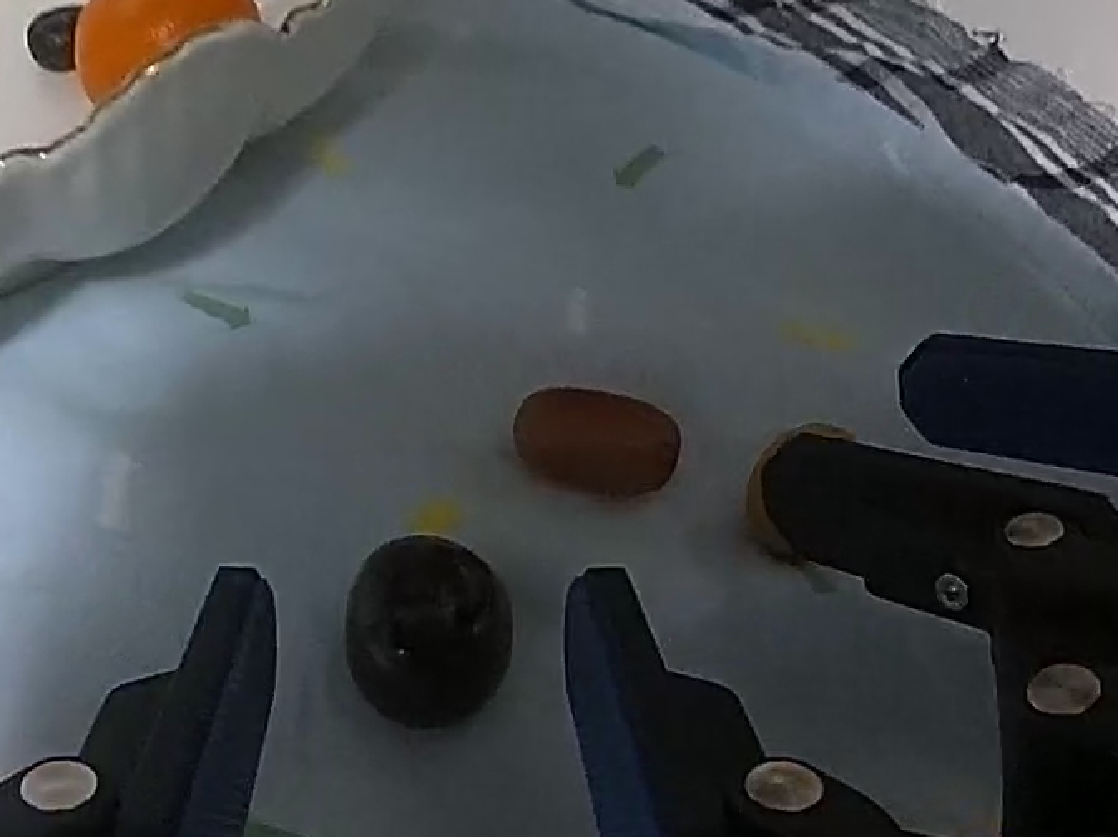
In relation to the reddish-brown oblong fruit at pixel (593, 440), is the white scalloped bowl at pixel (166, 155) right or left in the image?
left
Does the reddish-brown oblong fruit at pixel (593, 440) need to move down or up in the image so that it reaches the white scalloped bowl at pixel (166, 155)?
up
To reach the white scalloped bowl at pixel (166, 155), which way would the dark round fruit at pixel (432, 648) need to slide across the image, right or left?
left
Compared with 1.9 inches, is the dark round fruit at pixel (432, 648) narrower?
yes
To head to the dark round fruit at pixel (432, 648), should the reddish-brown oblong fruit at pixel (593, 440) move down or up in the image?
down
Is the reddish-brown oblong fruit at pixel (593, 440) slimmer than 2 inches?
yes
